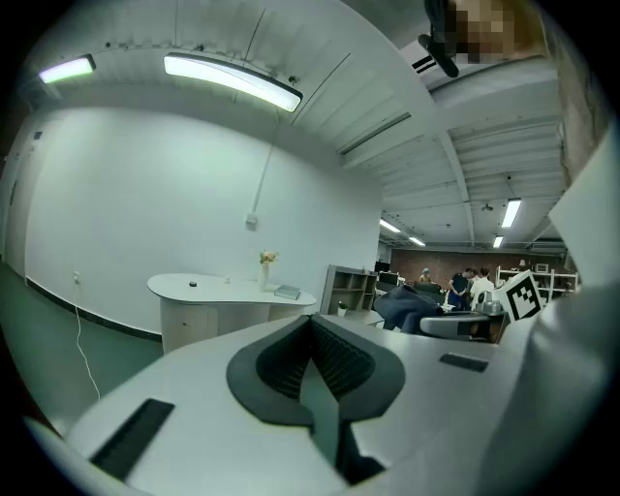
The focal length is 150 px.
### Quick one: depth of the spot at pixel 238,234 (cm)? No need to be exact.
126 cm

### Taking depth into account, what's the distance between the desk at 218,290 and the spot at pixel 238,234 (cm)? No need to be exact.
57 cm

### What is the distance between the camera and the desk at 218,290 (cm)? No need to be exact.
86 cm

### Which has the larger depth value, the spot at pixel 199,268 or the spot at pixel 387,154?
The spot at pixel 387,154

